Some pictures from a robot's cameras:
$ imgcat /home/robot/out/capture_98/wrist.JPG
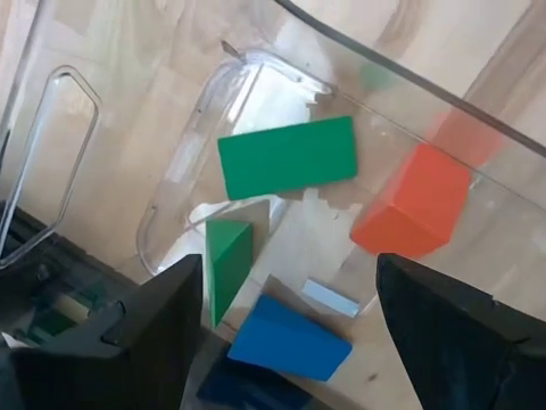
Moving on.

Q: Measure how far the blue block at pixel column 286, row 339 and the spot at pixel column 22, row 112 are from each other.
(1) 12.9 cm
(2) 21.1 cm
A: (2)
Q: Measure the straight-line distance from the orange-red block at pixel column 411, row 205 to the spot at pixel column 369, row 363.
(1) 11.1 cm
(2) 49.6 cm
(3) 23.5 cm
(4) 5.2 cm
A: (1)
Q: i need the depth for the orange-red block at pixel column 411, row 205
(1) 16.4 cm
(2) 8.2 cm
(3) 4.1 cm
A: (1)
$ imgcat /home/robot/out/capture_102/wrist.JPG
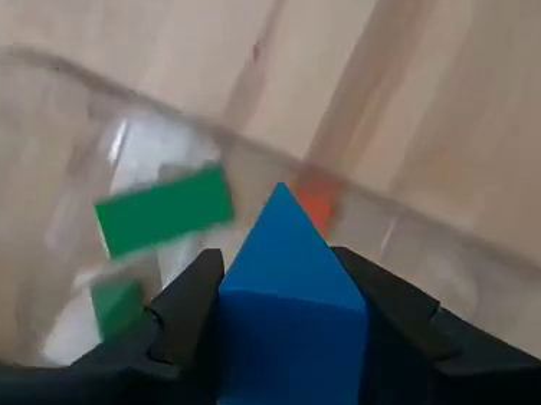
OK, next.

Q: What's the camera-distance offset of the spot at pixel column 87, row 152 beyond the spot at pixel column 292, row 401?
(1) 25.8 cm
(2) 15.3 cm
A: (2)
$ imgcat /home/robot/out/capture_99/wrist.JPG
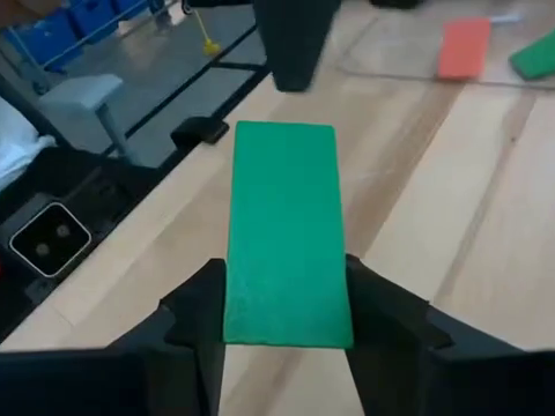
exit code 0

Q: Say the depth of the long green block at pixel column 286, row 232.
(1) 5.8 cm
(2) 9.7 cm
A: (2)
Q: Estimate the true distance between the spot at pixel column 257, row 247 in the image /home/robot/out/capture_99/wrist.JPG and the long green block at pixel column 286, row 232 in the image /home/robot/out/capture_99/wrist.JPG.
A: 0.9 cm.
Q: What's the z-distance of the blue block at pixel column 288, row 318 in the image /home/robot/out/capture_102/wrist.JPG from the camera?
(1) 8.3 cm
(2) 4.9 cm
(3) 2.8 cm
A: (1)
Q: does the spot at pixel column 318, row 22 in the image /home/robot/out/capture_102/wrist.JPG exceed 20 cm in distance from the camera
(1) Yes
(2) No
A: (1)
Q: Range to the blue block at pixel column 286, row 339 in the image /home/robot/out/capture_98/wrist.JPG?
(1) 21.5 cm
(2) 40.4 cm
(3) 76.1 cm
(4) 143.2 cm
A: (1)
